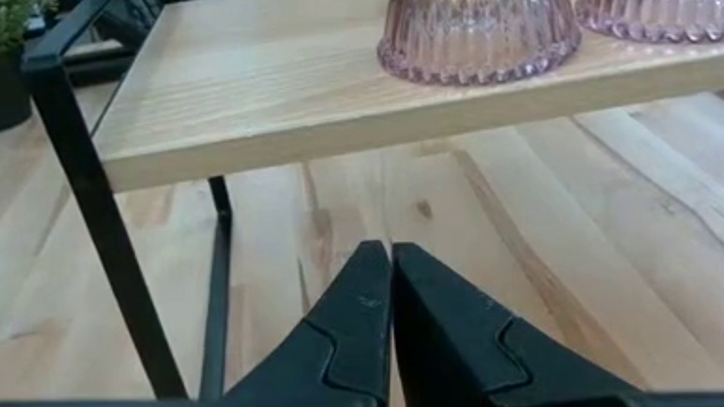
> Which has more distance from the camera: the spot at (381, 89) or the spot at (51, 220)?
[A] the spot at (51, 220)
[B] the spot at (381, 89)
A
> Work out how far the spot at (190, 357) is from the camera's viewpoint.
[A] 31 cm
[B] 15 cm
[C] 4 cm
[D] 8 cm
A
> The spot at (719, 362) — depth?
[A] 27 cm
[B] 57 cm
A
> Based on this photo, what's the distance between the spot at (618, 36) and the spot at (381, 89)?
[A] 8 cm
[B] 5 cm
A
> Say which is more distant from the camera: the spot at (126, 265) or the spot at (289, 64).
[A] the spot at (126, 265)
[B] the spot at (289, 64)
B
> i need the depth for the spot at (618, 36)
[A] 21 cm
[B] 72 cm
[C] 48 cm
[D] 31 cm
A
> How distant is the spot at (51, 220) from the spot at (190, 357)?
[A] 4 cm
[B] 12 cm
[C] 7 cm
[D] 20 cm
D
